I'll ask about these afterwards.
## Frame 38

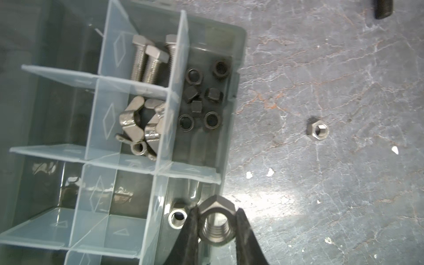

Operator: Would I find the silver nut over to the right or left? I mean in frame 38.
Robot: right
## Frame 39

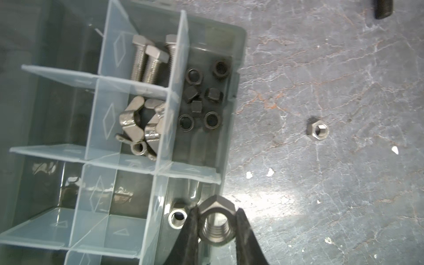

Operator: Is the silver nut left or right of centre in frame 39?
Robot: right
